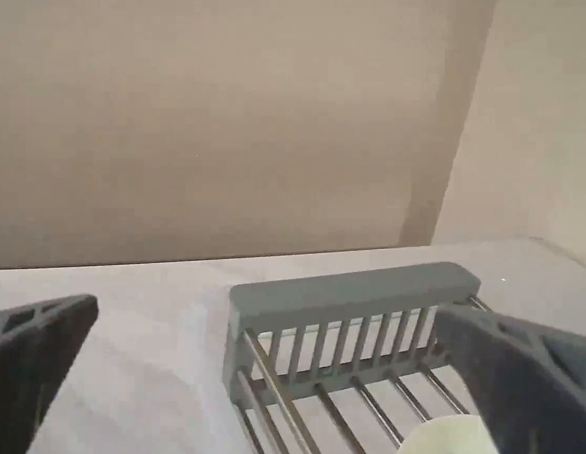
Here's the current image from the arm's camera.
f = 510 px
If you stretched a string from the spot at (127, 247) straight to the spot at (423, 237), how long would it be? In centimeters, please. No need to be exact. 79
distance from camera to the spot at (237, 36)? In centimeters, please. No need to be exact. 95
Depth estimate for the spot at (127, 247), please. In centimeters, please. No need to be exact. 107
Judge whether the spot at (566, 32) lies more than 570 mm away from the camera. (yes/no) Yes
